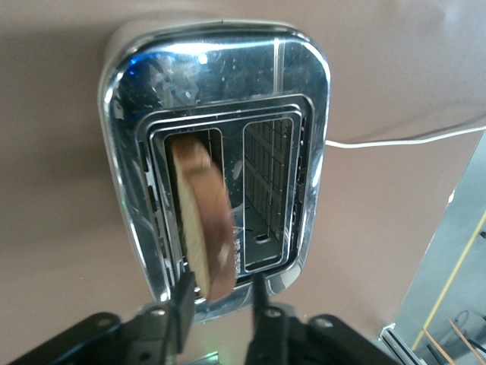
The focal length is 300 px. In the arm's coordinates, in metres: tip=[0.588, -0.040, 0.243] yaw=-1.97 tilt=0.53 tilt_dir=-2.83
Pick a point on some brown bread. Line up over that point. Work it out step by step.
Brown bread: pixel (204, 220)
Where the gripper would land: (211, 257)
Error right in the picture ≈ -0.003 m
Error up in the picture ≈ 0.029 m
Picture right, in the arm's axes = (cos(yaw), sin(yaw)) = (cos(-1.97), sin(-1.97)) = (-0.389, -0.921)
Picture up, in the arm's axes = (-sin(yaw), cos(yaw)) = (0.921, -0.389)
Move = error right * picture right + error up * picture up = -0.003 * (-0.389, -0.921) + 0.029 * (0.921, -0.389) = (0.028, -0.009) m
New position = tip + move = (0.588, -0.040) + (0.028, -0.009) = (0.616, -0.049) m
Length of the move = sqrt(0.028^2 + (-0.009)^2) = 0.029 m
Lined up before moving (within 0.02 m)? 0.029 >= 0.02, so no
